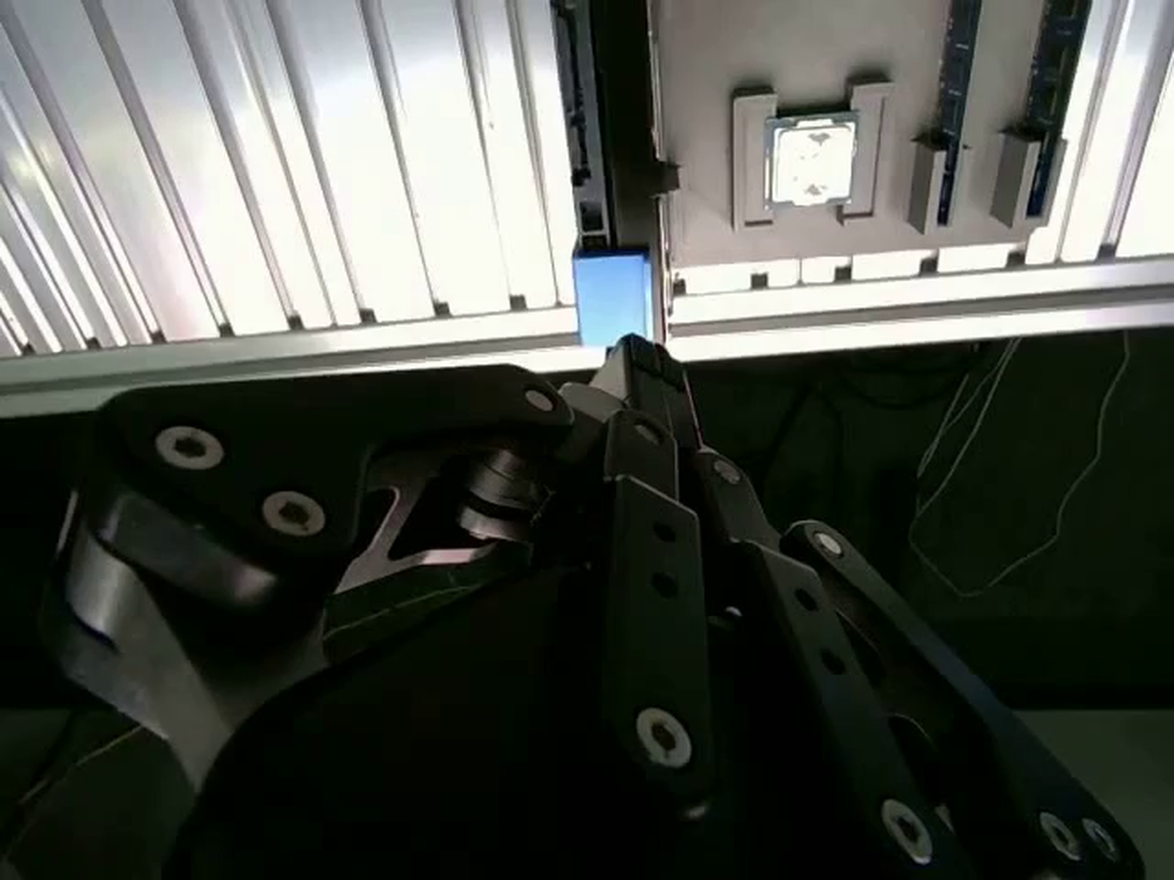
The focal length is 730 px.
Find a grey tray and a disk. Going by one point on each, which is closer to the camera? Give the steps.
Grey tray: at (881, 76), depth ≈ 29.5 cm
Disk: at (611, 296), depth ≈ 19.4 cm
Depths: 19.4 < 29.5
Closer: disk
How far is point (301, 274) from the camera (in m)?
0.364
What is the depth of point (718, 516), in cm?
11.5
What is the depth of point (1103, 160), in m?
0.313
